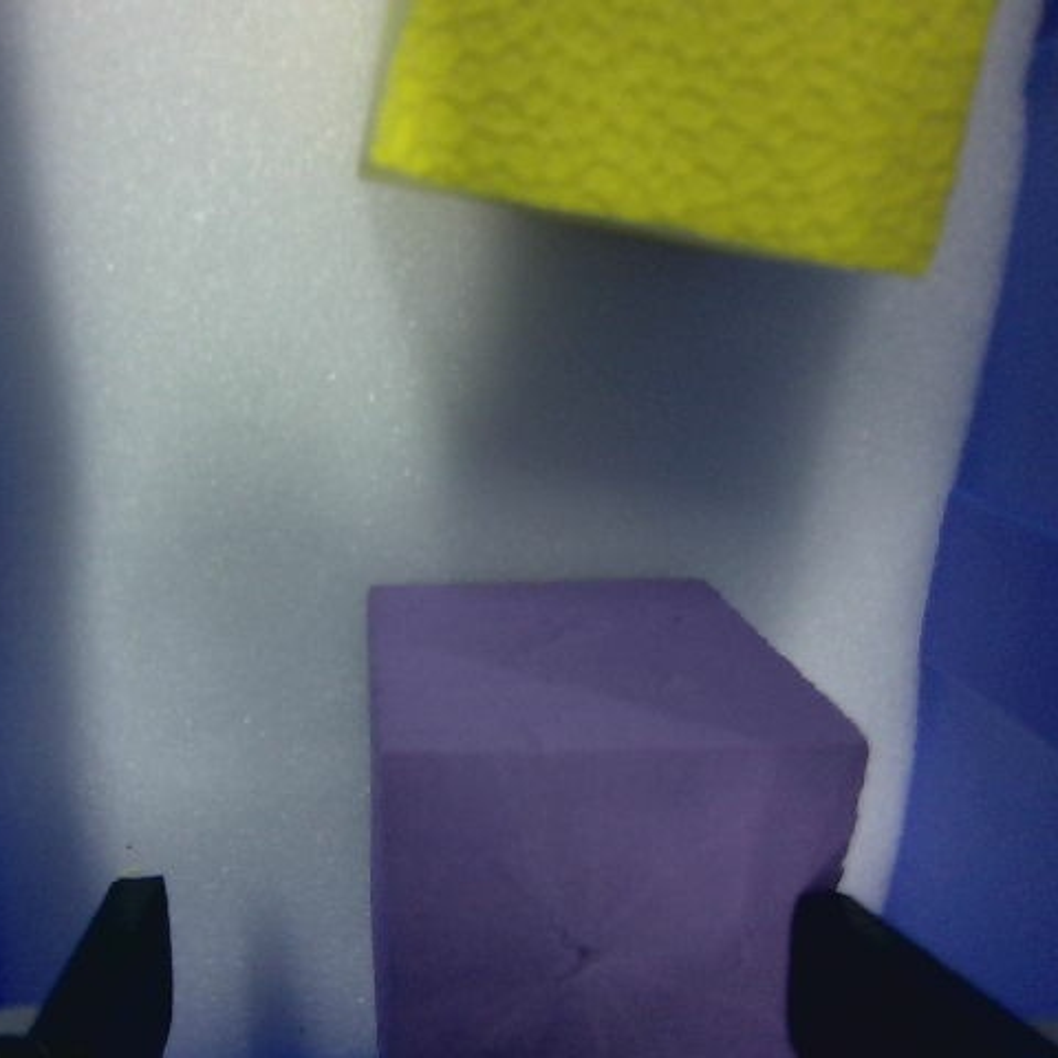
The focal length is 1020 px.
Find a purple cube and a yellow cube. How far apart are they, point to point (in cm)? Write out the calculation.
Purple cube: pixel (600, 816), depth ≈ 12.3 cm
Yellow cube: pixel (675, 122), depth ≈ 9.9 cm
Gap across the image ≈ 7.4 cm
Depth gap = 12.3 − 9.9 = 2.4 cm
Total distance = √(gap across the image² + depth gap²) = √(7.4² + 2.4²) = 7.8 cm
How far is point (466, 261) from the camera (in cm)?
16.3
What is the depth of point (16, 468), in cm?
16.9
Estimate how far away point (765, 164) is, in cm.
10.1
